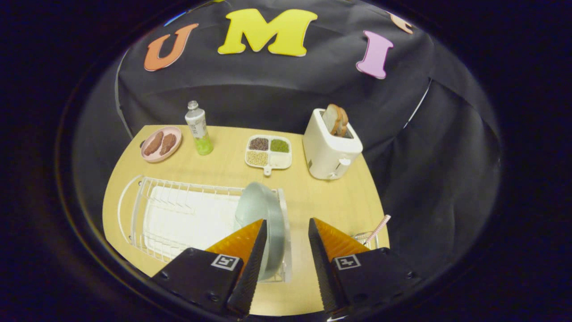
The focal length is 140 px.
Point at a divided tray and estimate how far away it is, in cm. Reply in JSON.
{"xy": [268, 151], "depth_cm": 52.1}
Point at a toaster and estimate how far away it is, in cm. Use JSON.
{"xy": [330, 147], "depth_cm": 38.3}
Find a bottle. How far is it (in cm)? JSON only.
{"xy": [198, 128], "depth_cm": 36.4}
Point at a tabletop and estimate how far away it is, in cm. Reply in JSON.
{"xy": [321, 201], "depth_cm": 44.7}
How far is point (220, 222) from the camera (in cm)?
32.4
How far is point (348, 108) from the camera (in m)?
0.581
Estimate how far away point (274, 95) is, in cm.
52.8
